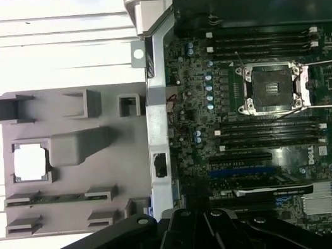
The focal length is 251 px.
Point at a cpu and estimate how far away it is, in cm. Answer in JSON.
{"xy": [30, 162], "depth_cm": 34.6}
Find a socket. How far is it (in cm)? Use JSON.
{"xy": [273, 88], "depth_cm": 35.8}
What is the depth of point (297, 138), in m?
0.36
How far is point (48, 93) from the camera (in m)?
0.36
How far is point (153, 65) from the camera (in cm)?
22.3
